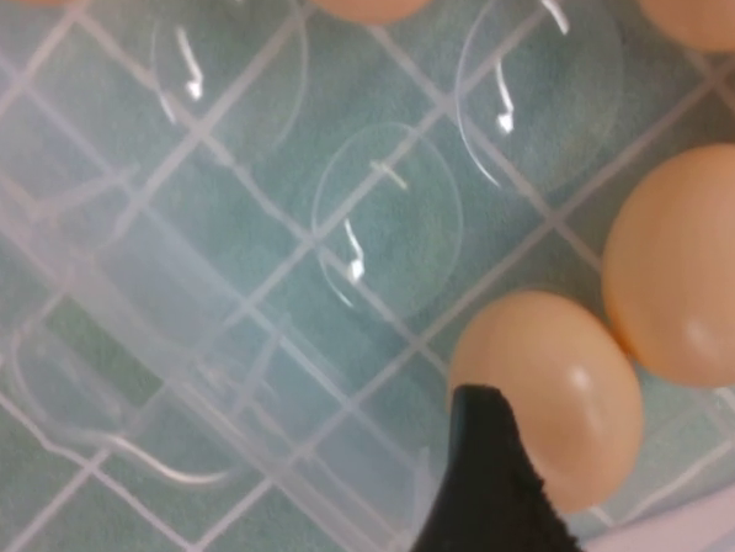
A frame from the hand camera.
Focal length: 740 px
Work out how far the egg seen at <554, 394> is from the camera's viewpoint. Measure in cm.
About 16 centimetres from the camera.

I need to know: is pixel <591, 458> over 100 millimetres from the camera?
Yes

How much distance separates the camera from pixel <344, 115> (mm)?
The camera is 188 millimetres from pixel <344, 115>.

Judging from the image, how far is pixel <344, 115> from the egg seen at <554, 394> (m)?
Looks like 0.09 metres.

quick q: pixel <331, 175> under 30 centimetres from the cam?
Yes

